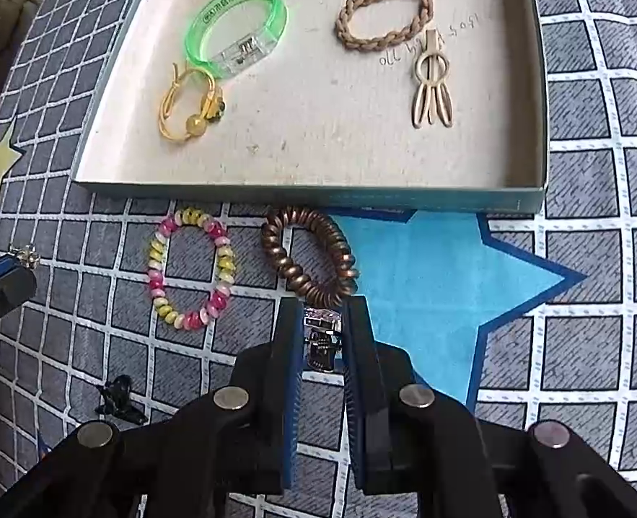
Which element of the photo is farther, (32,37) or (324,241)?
(32,37)

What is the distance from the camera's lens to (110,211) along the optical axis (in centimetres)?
29.8

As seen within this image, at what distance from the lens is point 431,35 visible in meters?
0.21

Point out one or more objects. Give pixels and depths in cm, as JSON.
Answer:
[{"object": "sparkly hair clip", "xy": [322, 343], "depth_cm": 13.0}]

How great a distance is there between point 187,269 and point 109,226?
0.08m

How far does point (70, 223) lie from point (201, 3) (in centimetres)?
20.7

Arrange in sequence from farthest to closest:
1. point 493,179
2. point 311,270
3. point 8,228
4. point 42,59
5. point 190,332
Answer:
point 42,59
point 8,228
point 190,332
point 311,270
point 493,179

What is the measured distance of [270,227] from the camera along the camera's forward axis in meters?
0.22

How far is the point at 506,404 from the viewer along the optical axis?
180mm

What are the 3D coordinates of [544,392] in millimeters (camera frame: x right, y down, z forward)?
(100, 62, 174)

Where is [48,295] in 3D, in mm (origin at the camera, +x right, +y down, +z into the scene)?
(-219, 36, 315)

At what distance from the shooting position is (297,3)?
0.859ft

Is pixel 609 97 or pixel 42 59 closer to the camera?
pixel 609 97

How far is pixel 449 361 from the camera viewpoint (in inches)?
7.64

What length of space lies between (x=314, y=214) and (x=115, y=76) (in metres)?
0.20

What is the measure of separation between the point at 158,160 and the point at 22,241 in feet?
0.61

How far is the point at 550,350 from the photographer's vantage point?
17.7 centimetres

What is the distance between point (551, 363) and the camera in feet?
0.57
